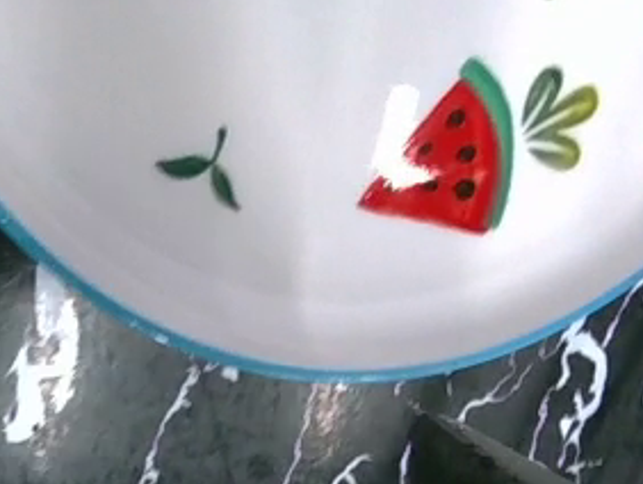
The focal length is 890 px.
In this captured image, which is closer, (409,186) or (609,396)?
(409,186)

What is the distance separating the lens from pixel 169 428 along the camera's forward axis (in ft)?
0.632

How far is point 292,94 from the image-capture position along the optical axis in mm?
171

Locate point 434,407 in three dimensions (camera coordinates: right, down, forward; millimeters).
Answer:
(27, 41, 225)

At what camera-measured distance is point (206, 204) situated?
0.550ft

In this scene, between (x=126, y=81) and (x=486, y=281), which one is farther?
(x=486, y=281)

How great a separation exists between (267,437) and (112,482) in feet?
0.124

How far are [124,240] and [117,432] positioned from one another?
5.1 cm

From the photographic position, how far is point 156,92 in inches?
6.22

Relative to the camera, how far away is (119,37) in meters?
0.152

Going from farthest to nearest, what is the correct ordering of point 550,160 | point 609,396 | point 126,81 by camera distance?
1. point 609,396
2. point 550,160
3. point 126,81

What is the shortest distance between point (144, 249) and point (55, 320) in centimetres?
2.7

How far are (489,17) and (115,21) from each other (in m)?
0.075

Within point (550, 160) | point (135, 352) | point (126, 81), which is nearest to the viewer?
point (126, 81)

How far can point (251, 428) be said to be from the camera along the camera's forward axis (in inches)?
7.98

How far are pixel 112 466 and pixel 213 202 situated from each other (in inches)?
2.59

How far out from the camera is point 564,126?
0.662 feet

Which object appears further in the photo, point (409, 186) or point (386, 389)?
point (386, 389)

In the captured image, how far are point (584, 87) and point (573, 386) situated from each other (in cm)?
8.3

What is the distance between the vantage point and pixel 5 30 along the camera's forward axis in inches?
5.54

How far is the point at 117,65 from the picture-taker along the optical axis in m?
0.153

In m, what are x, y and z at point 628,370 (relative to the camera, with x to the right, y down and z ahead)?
(0.080, 0.035, 0.251)

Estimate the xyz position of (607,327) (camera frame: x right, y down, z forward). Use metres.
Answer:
(0.072, 0.023, 0.242)
